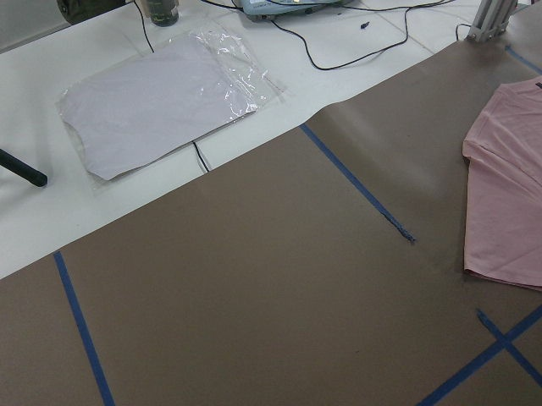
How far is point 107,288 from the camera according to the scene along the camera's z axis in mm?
502

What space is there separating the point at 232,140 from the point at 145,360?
43.5cm

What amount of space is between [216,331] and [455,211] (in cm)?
34.7

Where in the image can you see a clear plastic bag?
(161,97)

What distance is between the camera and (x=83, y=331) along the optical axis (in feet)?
1.56

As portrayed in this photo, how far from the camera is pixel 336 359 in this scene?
0.44m

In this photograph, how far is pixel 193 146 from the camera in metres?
0.75

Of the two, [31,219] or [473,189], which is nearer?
[473,189]

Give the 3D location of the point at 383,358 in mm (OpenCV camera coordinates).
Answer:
(124, 170, 438)

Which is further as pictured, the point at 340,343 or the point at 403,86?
the point at 403,86

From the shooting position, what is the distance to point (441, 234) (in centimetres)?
51.2

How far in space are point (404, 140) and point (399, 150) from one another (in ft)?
0.07

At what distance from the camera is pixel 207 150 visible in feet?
2.45

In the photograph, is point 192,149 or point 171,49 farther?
point 171,49

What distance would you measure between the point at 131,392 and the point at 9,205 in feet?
1.52

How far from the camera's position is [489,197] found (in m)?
0.54

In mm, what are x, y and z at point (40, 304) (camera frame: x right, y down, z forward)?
(-292, 125, 496)

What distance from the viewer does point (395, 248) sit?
506mm
